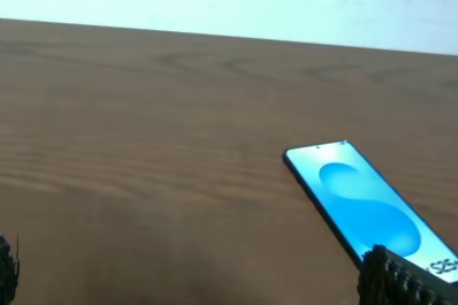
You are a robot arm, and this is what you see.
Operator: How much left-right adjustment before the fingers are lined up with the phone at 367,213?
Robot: Right 14.5 cm
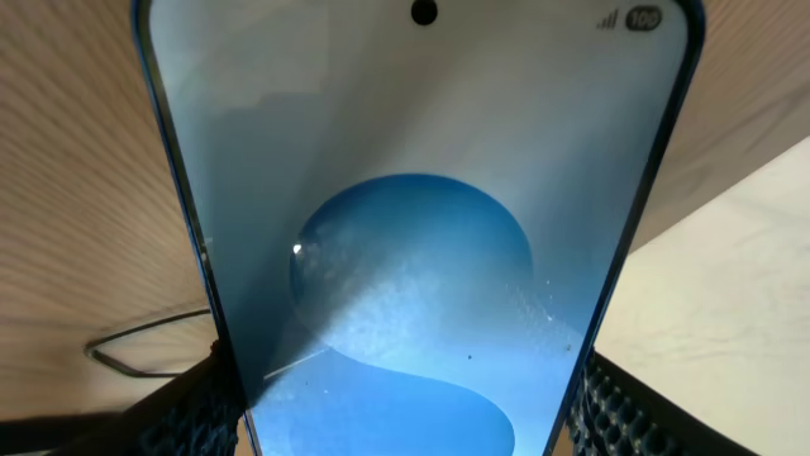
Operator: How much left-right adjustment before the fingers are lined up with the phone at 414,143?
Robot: Right 0.2 cm
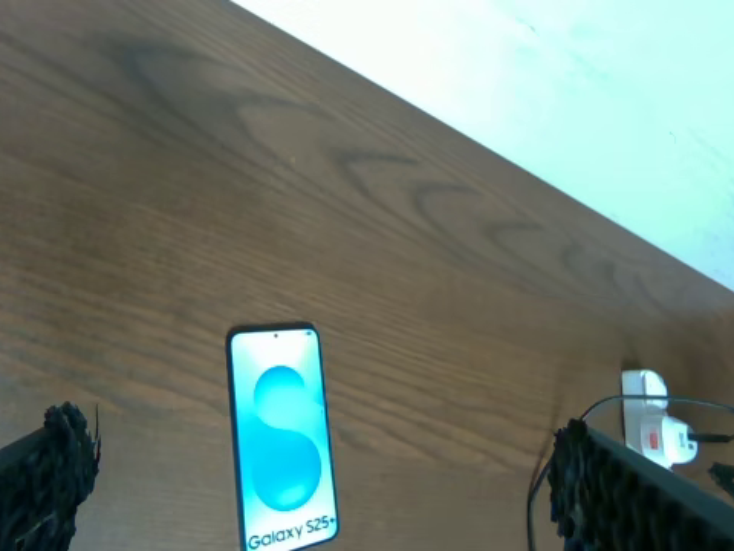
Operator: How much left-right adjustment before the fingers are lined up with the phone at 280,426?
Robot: Left 3.1 cm
